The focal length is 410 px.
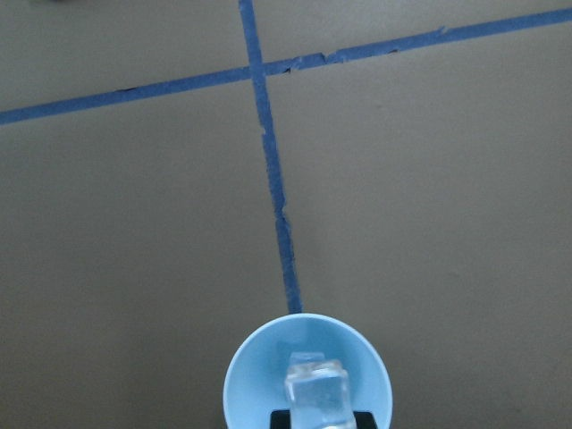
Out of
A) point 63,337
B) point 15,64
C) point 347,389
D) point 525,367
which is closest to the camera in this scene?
point 347,389

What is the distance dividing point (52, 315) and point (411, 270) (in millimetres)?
248

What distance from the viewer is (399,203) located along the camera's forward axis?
0.915ft

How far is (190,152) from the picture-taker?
0.958 ft

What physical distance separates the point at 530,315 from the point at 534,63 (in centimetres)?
17.1

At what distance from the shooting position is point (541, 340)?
26.4 cm

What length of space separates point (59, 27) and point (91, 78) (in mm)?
49

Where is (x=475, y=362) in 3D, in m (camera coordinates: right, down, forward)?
(0.121, 0.096, 0.265)

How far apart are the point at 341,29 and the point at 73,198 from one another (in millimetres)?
226

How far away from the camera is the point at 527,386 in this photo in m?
0.261

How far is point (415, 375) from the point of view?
0.266 m

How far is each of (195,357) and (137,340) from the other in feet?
0.137

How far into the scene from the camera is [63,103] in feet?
0.991

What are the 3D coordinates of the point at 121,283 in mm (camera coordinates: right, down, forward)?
(-114, 49, 285)

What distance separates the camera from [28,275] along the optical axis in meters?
0.290

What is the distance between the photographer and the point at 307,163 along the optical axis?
0.286 metres

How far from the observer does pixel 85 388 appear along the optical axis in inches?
10.98

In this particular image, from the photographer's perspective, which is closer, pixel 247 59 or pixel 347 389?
pixel 347 389

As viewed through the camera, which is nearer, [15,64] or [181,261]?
[181,261]

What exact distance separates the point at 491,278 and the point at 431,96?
128 millimetres

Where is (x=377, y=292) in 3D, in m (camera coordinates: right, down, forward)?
(0.060, 0.053, 0.274)

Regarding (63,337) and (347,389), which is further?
(63,337)

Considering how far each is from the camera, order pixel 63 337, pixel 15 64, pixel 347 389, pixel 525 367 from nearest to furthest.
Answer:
pixel 347 389
pixel 525 367
pixel 63 337
pixel 15 64
